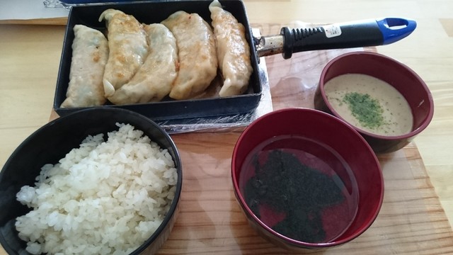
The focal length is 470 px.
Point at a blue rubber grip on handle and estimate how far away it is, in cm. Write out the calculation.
Pixel: (345, 35)
Opposite edges: (283, 42), (415, 26)
Apparent size = √((415 - 283)² + (42 - 26)²) = 133 px
Physical size ≈ 11.9 cm
Distance = focal length × physical size / apparent size = 470 × 11.9 / 133 = 42.1 cm
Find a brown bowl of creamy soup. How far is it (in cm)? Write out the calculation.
Pixel: (375, 98)
Opposite edges: (323, 70), (427, 124)
Apparent size = √((427 - 323)² + (124 - 70)²) = 117 px
Physical size ≈ 10.6 cm
Distance = focal length × physical size / apparent size = 470 × 10.6 / 117 = 42.6 cm
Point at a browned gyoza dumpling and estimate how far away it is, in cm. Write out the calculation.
Pixel: (192, 54)
Opposite edges: (190, 13), (195, 95)
Apparent size = √((195 - 190)² + (95 - 13)²) = 82 px
Physical size ≈ 7.4 cm
Distance = focal length × physical size / apparent size = 470 × 7.4 / 82 = 42.4 cm
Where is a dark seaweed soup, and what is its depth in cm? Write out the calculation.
Pixel: (300, 189)
Opposite edges: (246, 158), (352, 219)
Apparent size = √((352 - 246)² + (219 - 158)²) = 122 px
Physical size ≈ 9.4 cm
Distance = focal length × physical size / apparent size = 470 × 9.4 / 122 = 36.2 cm
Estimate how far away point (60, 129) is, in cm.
36.2
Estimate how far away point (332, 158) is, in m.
0.382
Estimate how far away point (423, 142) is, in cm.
43.4
